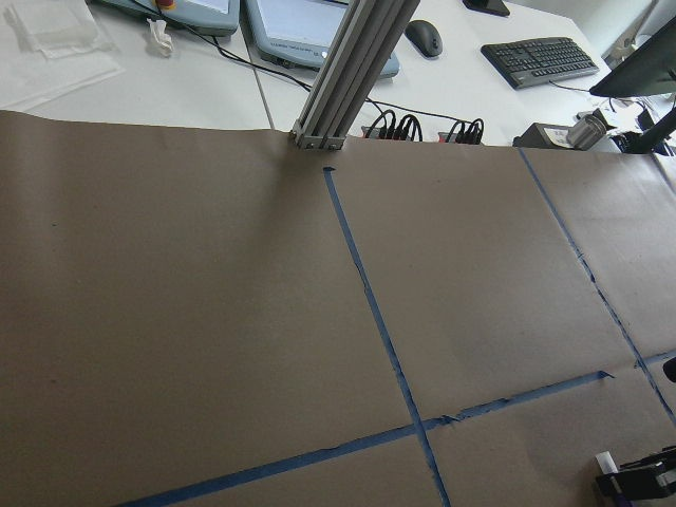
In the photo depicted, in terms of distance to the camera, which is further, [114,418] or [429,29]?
[429,29]

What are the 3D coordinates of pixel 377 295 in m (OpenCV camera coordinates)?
(0.046, 0.046, 0.577)

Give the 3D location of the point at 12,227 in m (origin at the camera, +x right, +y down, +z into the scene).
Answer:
(-0.303, -0.027, 0.454)

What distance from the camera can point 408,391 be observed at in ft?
1.723

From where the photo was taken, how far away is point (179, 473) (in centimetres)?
40.2

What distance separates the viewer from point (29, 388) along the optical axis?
0.392 meters

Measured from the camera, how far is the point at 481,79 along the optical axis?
1156 millimetres

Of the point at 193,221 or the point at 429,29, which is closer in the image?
the point at 193,221

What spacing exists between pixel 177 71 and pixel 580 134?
0.784m

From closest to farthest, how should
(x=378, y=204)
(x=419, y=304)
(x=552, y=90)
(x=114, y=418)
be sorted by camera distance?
(x=114, y=418) < (x=419, y=304) < (x=378, y=204) < (x=552, y=90)

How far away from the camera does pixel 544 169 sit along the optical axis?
2.834 feet

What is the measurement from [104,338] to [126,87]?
0.450 m

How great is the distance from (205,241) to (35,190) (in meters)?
0.169

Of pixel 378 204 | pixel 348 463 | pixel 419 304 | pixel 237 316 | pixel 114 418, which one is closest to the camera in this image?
pixel 114 418

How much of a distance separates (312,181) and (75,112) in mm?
343

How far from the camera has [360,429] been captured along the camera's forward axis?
48.3 cm

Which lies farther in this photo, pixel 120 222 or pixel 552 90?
pixel 552 90

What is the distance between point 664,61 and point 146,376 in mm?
1148

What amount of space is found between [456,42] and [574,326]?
2.686ft

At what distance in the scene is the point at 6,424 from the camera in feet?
1.228

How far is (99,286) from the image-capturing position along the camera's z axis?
457 mm

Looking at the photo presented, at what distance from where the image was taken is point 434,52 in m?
1.117

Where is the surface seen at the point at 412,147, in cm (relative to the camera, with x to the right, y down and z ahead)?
(11.3, -16.6, 75.0)
